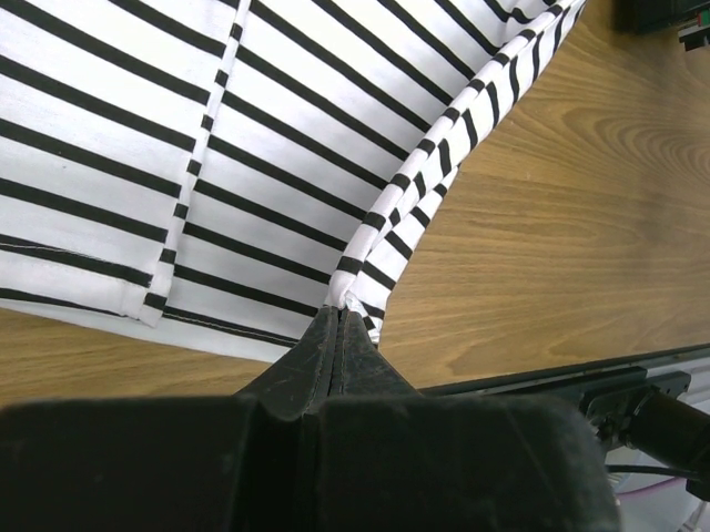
the spot at pixel x=374, y=296 to the spot at pixel x=236, y=402 dist (centimeters): 16.0
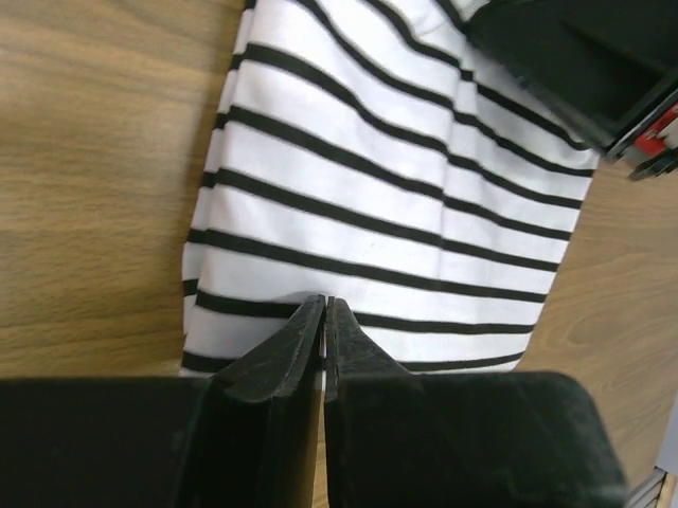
the spot at pixel x=535, y=65 to the spot at pixel x=173, y=223 dist (centimeters): 14.1
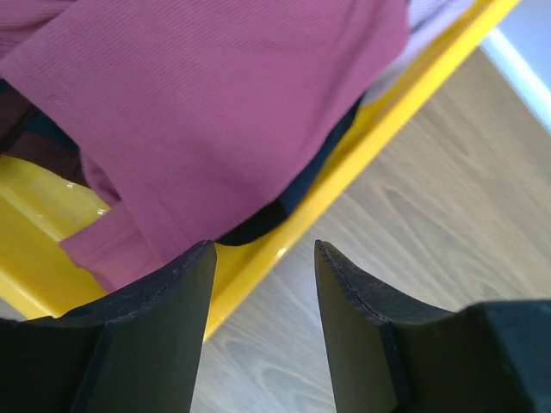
the spot at pixel x=296, y=82 to the spot at pixel x=310, y=323 dist (centimeters): 17.5
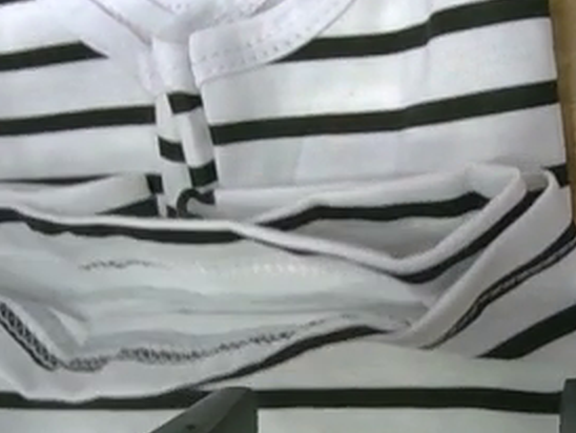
the spot at pixel x=53, y=221 to the spot at pixel x=53, y=318 dist (centimeters): 3.0
